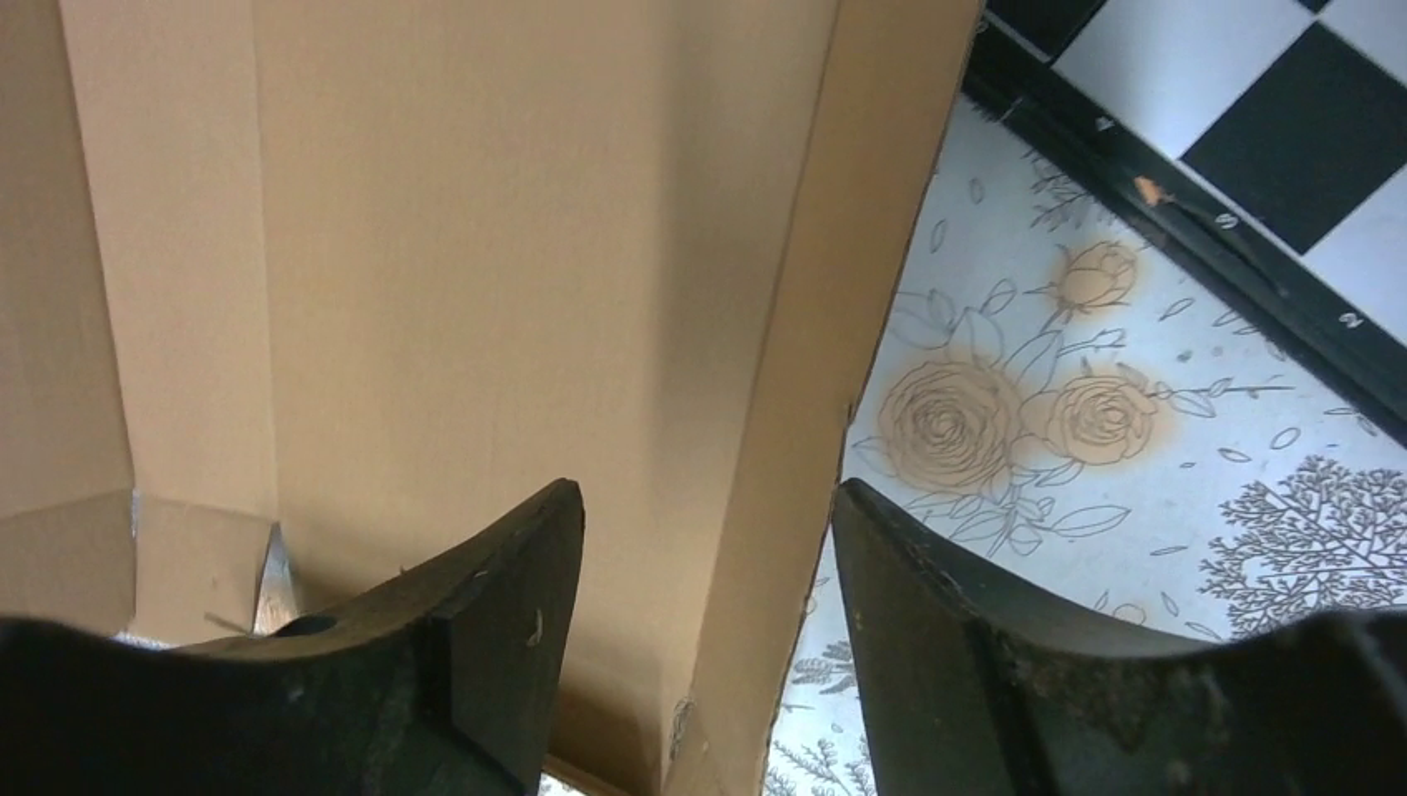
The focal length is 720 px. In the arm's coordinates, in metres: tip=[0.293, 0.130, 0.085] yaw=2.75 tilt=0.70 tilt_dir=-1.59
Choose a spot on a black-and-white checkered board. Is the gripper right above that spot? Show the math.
Black-and-white checkered board: at (1253, 87)
Where the gripper would land: (763, 430)
Gap right in the picture ≈ 0.107 m
Gap up in the picture ≈ 0.084 m
Picture right, in the arm's axes = (cos(yaw), sin(yaw)) = (cos(2.75), sin(2.75)) = (-0.924, 0.382)
Picture up, in the arm's axes = (-sin(yaw), cos(yaw)) = (-0.382, -0.924)
Move = gap right × picture right + gap up × picture up = 0.107 × (-0.924, 0.382) + 0.084 × (-0.382, -0.924) = (-0.131, -0.037) m
Target = tip + move = (0.293, 0.130) + (-0.131, -0.037) = (0.162, 0.093) m
Distance to move = √((-0.131)² + (-0.037)²) = 0.136 m
Lined up (within 0.02 m)? 0.136 ≥ 0.02, so no
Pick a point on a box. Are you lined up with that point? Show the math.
Box: at (442, 252)
Where the gripper would land: (763, 430)
Gap right in the picture ≈ -0.102 m
Gap up in the picture ≈ 0.049 m
Picture right, in the arm's axes = (cos(yaw), sin(yaw)) = (cos(2.75), sin(2.75)) = (-0.924, 0.382)
Picture up, in the arm's axes = (-sin(yaw), cos(yaw)) = (-0.382, -0.924)
Move = gap right × picture right + gap up × picture up = -0.102 × (-0.924, 0.382) + 0.049 × (-0.382, -0.924) = (0.076, -0.084) m
Target = tip + move = (0.293, 0.130) + (0.076, -0.084) = (0.369, 0.046) m
Distance to move = √(0.076² + (-0.084)²) = 0.113 m
Lined up (within 0.02 m)? 0.113 ≥ 0.02, so no
